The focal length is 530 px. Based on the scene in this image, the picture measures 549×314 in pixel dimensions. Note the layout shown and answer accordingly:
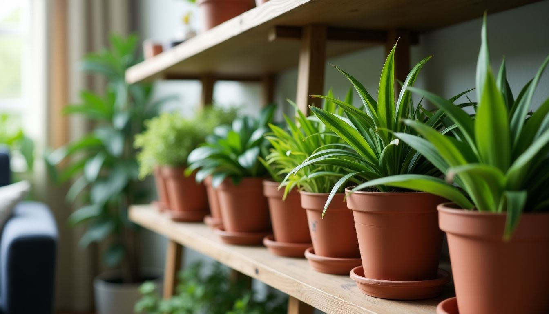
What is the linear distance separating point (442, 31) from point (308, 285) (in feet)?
1.98

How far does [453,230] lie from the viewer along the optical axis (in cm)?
62

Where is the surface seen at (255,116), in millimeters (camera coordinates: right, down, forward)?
(-66, -140, 1858)

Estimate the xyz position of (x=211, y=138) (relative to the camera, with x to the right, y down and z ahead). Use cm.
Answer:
(-16, -5, 140)

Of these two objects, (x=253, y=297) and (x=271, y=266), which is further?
(x=253, y=297)

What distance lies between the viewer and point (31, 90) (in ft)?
10.3

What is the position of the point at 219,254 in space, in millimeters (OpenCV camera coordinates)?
(-128, 228, 1252)

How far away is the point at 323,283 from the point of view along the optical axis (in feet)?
2.89

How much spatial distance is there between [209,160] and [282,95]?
0.51m

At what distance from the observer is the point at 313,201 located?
93 cm

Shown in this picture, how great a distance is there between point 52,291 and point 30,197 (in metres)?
1.42

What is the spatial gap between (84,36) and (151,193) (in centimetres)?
103

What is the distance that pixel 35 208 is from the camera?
2246 mm

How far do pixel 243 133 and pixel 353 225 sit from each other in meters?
0.46

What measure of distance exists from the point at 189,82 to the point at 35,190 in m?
1.18

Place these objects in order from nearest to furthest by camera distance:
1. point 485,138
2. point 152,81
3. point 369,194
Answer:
1. point 485,138
2. point 369,194
3. point 152,81

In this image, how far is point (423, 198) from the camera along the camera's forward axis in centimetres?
75

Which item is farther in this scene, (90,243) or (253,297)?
(90,243)

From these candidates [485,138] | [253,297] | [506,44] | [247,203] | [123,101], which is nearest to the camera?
[485,138]

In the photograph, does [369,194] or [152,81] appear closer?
[369,194]

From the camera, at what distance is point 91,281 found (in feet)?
10.3

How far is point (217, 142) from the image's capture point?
4.42ft

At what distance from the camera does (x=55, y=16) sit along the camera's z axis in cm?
311
